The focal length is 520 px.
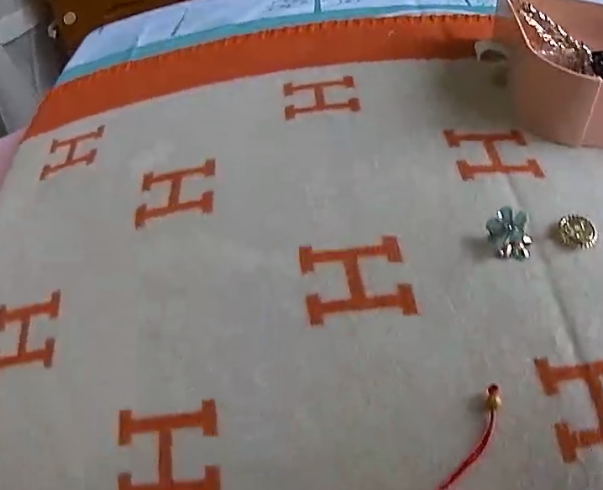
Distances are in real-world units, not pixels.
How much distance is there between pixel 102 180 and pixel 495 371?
0.255 m

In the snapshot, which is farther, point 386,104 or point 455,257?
point 386,104

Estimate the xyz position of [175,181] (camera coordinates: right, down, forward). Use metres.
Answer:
(-0.073, -0.039, 0.292)

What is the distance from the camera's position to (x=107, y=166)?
1.044 feet

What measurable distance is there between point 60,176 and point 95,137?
0.039 metres

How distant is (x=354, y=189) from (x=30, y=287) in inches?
7.30

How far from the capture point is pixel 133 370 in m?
0.217

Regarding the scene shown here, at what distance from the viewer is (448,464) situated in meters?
0.167

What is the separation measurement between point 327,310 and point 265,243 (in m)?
0.051

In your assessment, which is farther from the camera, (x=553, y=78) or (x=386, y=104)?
(x=386, y=104)

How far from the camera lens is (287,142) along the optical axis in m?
0.298

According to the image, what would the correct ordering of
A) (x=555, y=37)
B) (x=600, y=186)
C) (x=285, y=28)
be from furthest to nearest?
(x=285, y=28) → (x=555, y=37) → (x=600, y=186)

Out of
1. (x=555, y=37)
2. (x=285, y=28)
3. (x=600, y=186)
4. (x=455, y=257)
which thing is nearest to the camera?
(x=455, y=257)

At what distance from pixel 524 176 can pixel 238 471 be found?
0.201m

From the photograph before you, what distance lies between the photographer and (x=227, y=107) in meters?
0.334

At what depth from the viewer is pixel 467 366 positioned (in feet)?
0.624

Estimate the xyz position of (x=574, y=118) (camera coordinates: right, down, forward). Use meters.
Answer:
(0.143, -0.079, 0.255)

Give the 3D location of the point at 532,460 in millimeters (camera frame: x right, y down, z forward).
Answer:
(83, 76, 161)

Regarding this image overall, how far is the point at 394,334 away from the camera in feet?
0.673

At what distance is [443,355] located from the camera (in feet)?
0.642

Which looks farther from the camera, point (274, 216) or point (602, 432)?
point (274, 216)

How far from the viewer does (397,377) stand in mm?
192

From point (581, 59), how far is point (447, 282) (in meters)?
0.194
